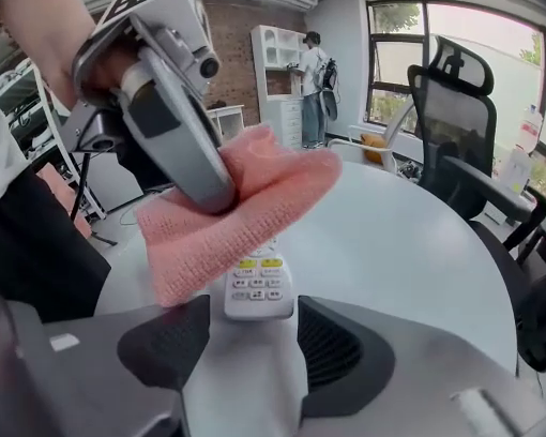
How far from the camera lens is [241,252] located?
8.7 cm

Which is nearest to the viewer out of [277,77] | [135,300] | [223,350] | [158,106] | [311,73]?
[158,106]

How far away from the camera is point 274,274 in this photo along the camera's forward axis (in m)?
0.116

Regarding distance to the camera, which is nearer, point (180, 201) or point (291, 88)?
point (180, 201)

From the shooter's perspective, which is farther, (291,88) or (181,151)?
(291,88)

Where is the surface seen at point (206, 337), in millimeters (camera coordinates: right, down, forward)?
(-35, 66, 72)

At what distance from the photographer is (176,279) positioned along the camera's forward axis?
79mm

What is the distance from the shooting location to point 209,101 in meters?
1.920

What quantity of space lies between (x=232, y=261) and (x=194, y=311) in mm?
33

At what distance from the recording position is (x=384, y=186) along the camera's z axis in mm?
247

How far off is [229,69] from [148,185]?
2799mm

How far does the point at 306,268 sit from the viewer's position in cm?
14.5

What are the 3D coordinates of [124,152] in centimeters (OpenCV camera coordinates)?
(-13.5, -6.2, 10.6)

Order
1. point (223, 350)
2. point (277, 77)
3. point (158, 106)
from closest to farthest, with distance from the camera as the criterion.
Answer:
point (158, 106)
point (223, 350)
point (277, 77)

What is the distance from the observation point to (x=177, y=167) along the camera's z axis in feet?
0.289

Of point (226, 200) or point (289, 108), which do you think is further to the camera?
point (289, 108)

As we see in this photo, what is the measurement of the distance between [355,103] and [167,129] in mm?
3313

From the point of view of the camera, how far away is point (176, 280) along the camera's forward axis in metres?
0.079

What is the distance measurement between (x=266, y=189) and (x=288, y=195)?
1.4 centimetres

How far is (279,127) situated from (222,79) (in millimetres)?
1137

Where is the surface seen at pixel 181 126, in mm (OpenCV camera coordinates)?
(-52, -54, 77)

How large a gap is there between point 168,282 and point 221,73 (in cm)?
281.5

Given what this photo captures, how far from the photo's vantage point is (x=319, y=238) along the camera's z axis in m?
0.173
